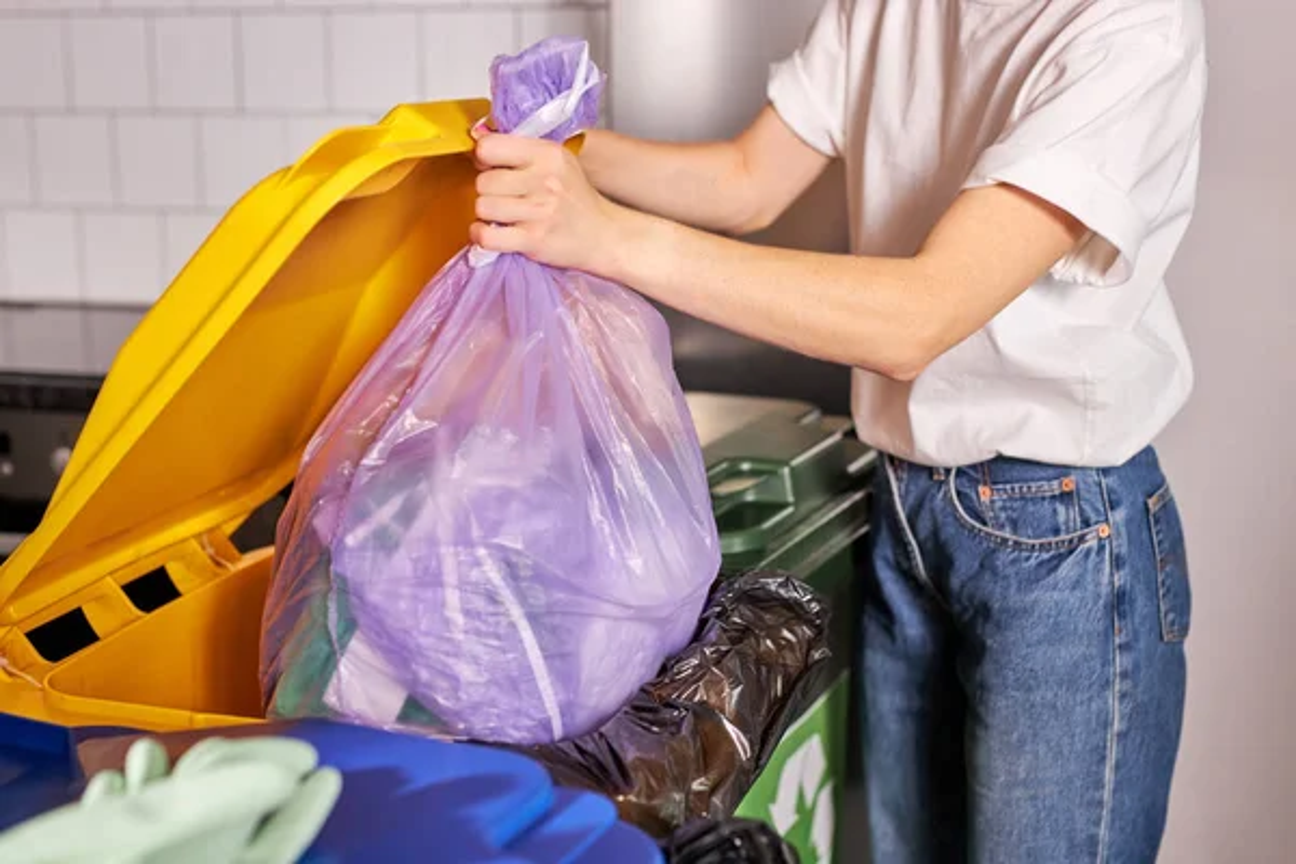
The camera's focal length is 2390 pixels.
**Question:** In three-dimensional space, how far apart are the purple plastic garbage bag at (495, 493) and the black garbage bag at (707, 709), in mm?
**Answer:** Just about 241 mm.

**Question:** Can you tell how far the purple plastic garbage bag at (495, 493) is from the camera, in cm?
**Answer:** That's 177 cm.

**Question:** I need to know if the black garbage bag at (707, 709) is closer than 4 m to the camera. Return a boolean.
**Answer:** True

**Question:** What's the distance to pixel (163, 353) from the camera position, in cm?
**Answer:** Maybe 174 cm.

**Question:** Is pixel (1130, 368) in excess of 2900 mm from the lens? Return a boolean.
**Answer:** False

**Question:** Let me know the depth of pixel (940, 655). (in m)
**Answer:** It's roughly 2.52 m from the lens.

